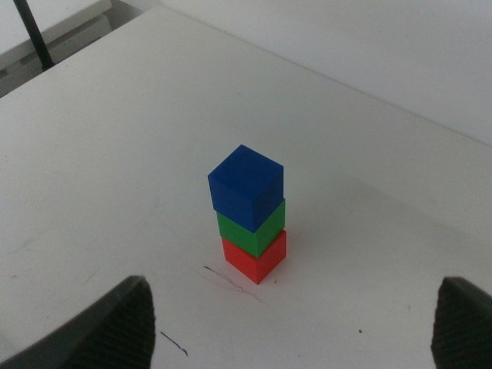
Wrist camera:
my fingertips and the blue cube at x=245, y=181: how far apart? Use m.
0.301 m

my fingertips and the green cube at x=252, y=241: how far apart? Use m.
0.337 m

